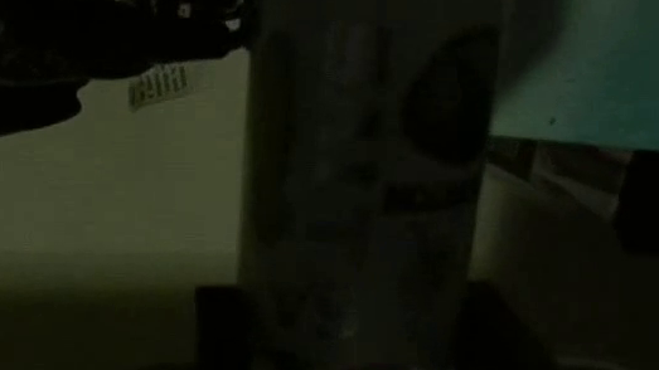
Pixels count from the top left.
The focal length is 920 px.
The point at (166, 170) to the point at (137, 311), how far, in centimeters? around 11 cm
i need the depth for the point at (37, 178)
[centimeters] around 58 cm
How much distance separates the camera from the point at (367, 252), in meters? around 0.14 m
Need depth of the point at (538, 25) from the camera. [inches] around 9 in
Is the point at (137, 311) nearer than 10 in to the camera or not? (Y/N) N
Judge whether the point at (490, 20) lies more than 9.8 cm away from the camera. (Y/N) Y
